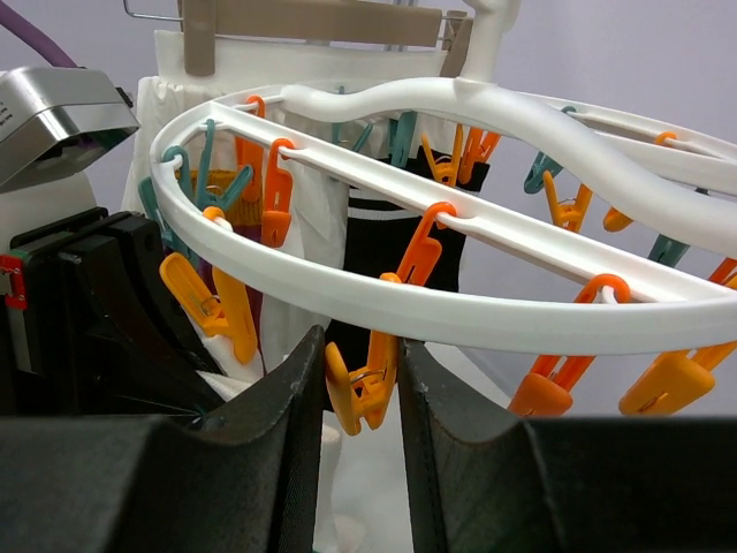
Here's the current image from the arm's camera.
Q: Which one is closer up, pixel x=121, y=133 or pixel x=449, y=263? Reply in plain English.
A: Pixel x=121, y=133, it seems.
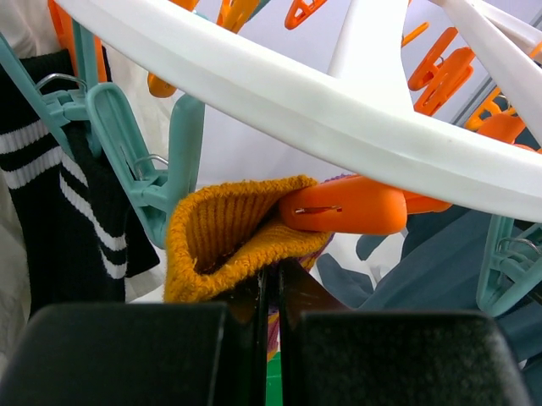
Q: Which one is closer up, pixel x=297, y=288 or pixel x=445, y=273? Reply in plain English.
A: Pixel x=297, y=288, it seems.
